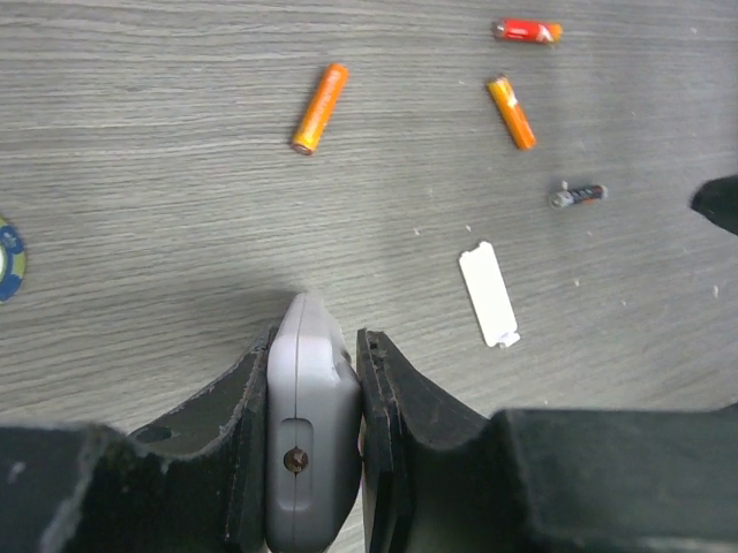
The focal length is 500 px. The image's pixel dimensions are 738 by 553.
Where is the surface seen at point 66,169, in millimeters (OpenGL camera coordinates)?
(-116, 41, -182)

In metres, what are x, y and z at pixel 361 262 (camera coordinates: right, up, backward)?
(-0.004, 0.007, -0.248)

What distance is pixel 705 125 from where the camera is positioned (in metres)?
0.386

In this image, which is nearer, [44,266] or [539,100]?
[44,266]

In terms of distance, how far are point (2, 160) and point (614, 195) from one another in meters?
0.339

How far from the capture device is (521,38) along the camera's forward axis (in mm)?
284

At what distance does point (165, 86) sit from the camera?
0.651 ft

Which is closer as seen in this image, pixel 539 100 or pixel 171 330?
pixel 171 330

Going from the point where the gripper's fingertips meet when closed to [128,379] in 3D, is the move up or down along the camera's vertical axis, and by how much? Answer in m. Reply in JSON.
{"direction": "down", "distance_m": 0.024}

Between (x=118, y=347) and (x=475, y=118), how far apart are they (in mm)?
214

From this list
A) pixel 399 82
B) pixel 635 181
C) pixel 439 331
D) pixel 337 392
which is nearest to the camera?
pixel 337 392

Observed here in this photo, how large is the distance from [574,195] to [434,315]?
11.9 centimetres

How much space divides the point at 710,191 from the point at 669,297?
0.186m

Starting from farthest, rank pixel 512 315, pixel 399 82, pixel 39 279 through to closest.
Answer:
1. pixel 512 315
2. pixel 399 82
3. pixel 39 279

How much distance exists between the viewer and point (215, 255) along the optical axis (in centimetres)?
21.2

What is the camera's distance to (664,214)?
367 mm

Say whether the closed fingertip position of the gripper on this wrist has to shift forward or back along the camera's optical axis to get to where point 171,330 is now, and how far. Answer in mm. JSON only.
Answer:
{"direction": "forward", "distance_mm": 56}

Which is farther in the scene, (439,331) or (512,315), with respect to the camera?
(512,315)

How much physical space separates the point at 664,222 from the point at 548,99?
139 millimetres

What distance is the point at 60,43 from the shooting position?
0.587 ft

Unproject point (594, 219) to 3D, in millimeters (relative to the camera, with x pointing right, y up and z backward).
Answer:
(145, 37, -330)

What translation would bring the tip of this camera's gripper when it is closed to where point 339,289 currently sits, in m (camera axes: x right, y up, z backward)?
(-0.001, 0.012, -0.094)

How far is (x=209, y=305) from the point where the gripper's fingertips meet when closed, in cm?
8.5

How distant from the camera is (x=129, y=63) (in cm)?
19.1

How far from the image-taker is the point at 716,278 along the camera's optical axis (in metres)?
0.405

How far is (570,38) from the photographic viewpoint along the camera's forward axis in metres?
0.311

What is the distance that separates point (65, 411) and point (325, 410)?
0.141 metres
